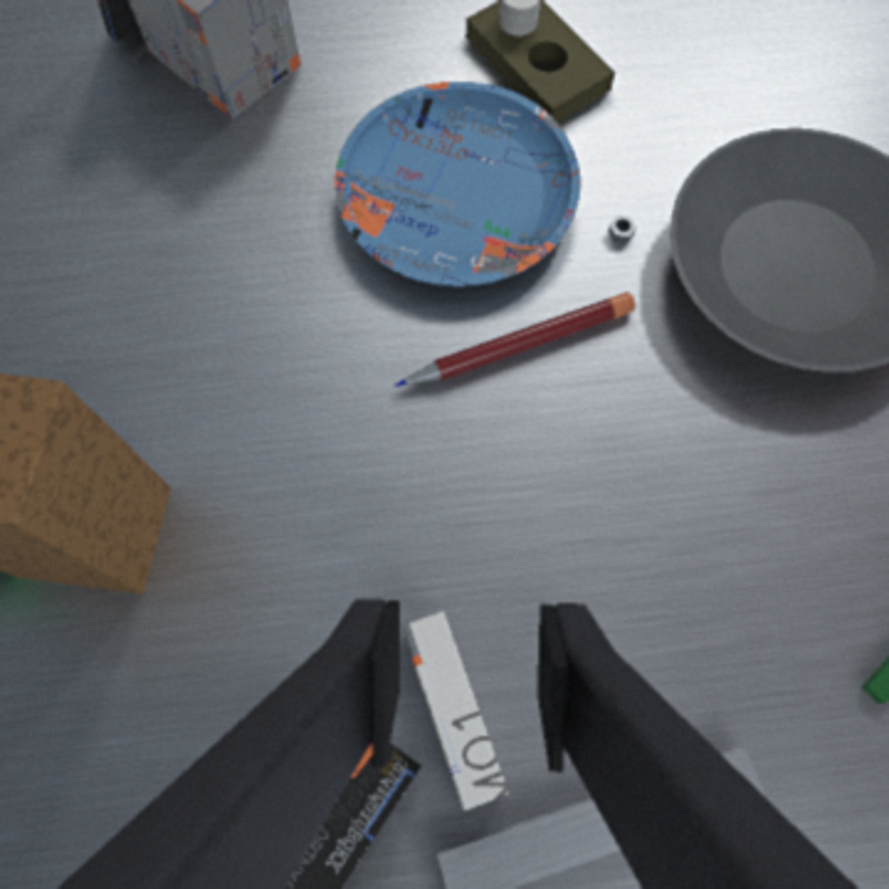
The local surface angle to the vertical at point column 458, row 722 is 90 deg.
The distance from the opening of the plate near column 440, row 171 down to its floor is 1.2 centimetres.
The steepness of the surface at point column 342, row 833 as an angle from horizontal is 44 deg.
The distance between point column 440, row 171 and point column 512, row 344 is 11.6 centimetres.
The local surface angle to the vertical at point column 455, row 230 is 90 deg.
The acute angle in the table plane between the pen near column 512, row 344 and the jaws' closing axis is 23 deg.
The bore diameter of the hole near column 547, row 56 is 2.3 centimetres.
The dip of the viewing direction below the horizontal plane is 70 deg.
